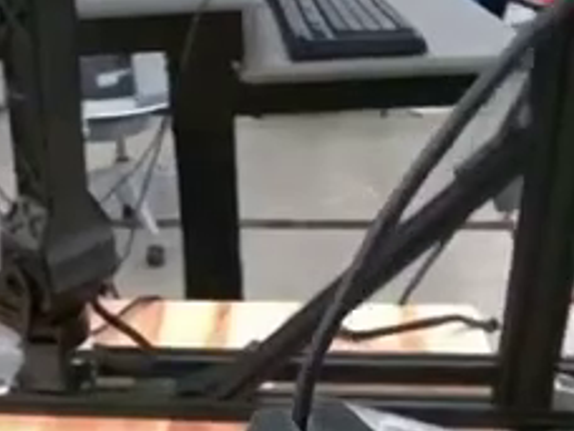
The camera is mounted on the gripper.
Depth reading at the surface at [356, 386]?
67.2 centimeters

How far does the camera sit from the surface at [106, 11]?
95.6 centimeters

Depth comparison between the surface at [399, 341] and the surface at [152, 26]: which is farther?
the surface at [152, 26]

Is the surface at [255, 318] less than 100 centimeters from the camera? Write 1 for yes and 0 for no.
1

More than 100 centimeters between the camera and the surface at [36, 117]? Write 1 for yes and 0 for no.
0

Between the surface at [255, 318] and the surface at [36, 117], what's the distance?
32.4 centimeters

